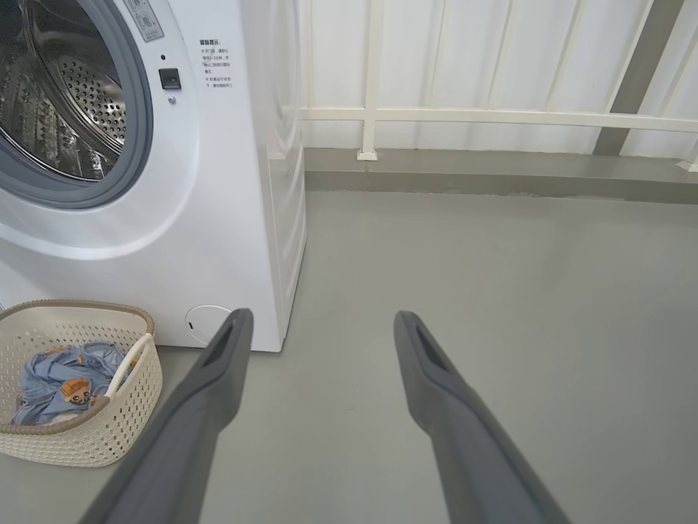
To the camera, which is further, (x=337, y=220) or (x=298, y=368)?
(x=337, y=220)

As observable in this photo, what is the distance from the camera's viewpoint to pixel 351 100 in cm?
113.5

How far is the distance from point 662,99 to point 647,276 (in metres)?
0.650

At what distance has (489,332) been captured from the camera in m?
0.701

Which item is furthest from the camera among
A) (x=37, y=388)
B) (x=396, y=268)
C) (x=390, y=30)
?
(x=390, y=30)

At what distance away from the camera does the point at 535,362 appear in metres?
0.647

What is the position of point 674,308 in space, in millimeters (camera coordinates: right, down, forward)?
(650, 94, 773)

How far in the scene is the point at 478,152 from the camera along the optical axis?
1332 mm

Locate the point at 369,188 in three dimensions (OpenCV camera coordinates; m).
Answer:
(0.062, -0.235, 1.184)

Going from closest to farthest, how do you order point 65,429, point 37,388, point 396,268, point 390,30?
point 65,429, point 37,388, point 396,268, point 390,30

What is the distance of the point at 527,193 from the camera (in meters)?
1.207

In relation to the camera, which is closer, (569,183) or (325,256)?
(325,256)

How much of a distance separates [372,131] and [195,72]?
0.865m

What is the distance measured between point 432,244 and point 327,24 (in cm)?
69.0

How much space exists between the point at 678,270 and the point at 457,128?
0.738m

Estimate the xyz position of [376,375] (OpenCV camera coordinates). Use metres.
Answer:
(0.043, 0.188, 0.609)

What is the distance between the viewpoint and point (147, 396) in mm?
501

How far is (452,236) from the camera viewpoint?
98.9 cm

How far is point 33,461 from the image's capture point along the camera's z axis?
41.8 cm

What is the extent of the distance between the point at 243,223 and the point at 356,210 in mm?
676

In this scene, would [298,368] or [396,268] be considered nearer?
[298,368]

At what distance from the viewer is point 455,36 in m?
1.050

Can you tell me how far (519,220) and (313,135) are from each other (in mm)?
684
